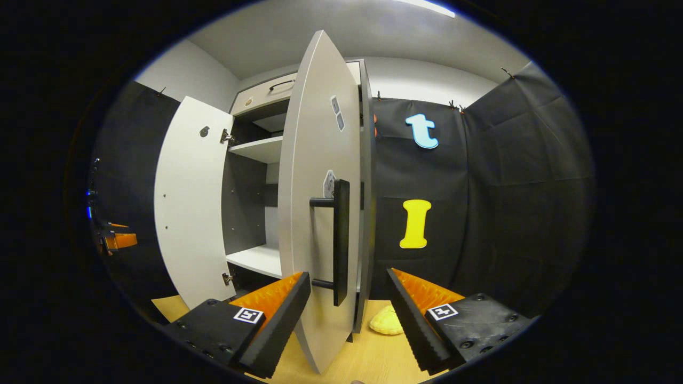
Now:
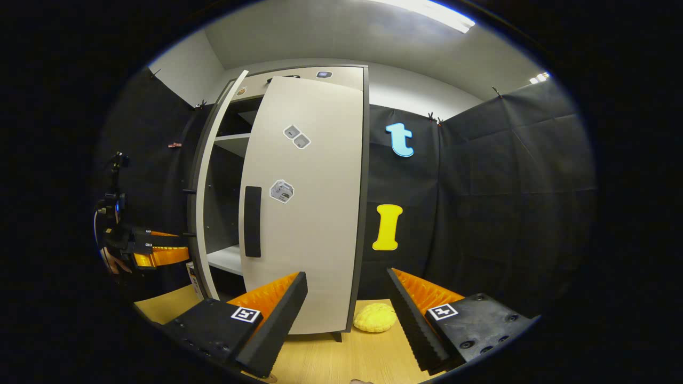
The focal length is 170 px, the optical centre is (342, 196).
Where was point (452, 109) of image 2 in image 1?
[472, 95]
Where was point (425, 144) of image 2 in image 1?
[449, 133]
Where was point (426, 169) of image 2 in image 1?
[453, 160]
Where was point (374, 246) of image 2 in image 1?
[402, 244]
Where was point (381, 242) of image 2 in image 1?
[409, 240]
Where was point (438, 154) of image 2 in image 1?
[464, 144]
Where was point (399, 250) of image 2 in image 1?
[428, 248]
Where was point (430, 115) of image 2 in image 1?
[451, 103]
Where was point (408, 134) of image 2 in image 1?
[431, 125]
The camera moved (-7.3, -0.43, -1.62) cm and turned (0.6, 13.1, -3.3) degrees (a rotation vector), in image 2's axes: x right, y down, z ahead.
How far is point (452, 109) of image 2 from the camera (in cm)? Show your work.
Same point in image 1: (472, 95)
Lens distortion: too large to triangulate
Estimated depth ≈ 118.4 cm
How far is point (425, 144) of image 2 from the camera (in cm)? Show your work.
Same point in image 1: (449, 133)
Lens distortion: too large to triangulate
Estimated depth ≈ 101.1 cm
